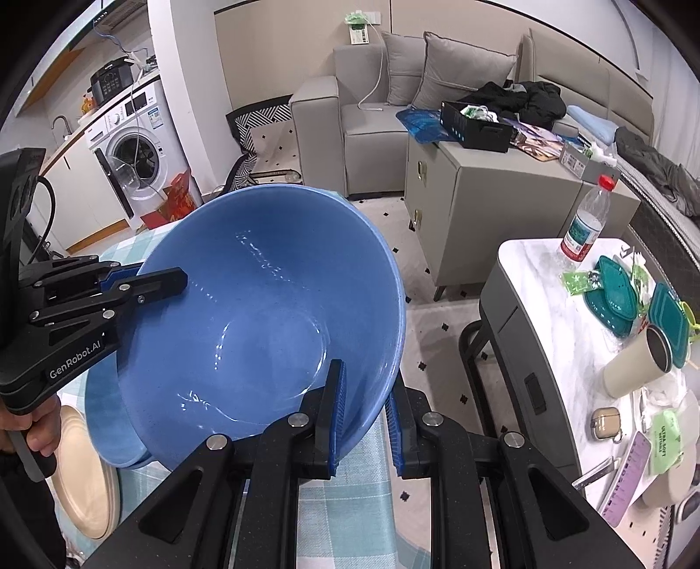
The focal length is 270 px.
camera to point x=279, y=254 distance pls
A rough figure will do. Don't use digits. Eighteen centimetres
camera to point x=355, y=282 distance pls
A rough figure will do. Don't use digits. Fifteen centimetres
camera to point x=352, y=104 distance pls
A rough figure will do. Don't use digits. One hundred seventeen centimetres
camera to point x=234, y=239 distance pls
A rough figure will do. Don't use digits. Seventeen centimetres
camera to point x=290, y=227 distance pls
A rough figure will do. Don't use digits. Seventeen centimetres
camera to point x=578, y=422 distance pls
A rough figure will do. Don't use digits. Twenty-eight centimetres
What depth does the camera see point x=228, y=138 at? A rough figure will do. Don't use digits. One hundred twenty-seven centimetres
